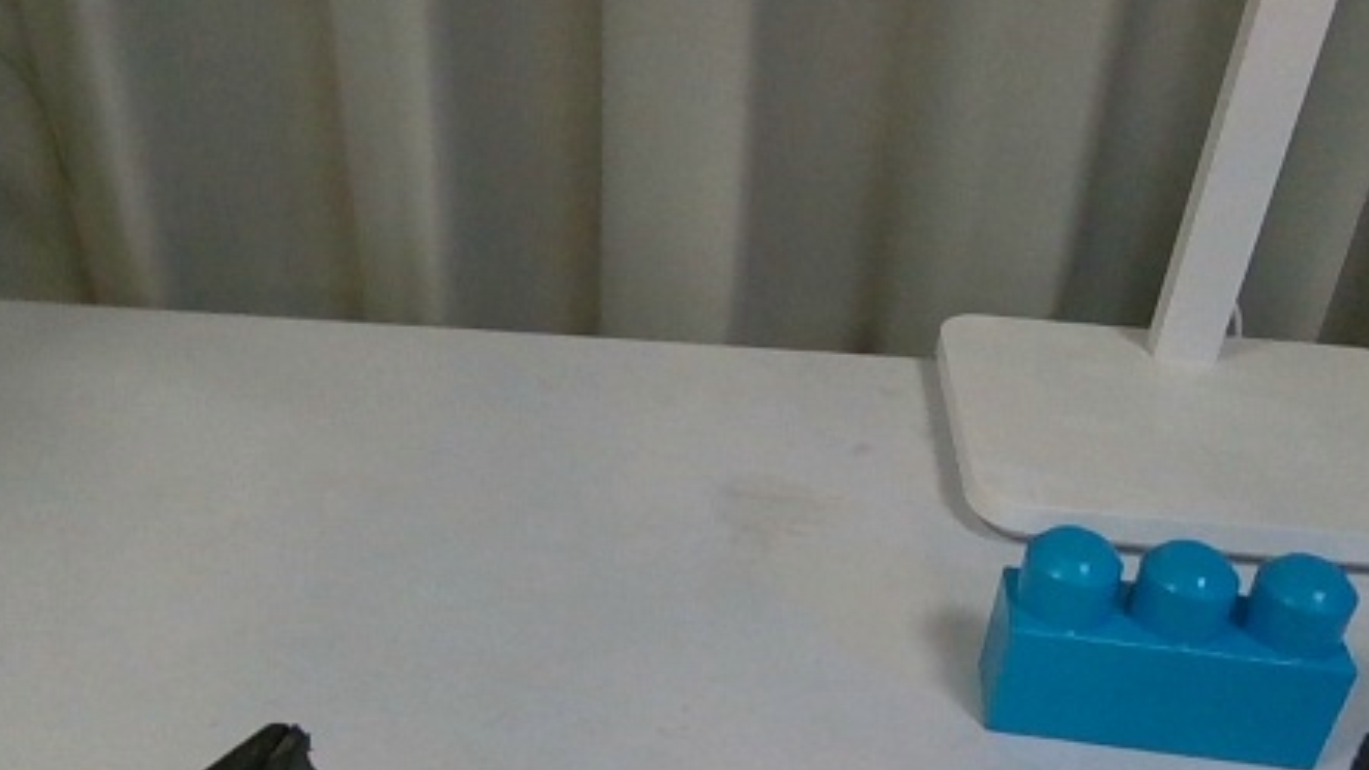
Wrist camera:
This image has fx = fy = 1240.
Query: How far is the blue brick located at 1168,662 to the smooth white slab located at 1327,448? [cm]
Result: 20.1 centimetres
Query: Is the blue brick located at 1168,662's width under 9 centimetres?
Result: Yes
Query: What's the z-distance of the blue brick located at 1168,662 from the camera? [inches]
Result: 13.5 inches
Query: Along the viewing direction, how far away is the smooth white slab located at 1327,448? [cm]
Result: 48.8 centimetres
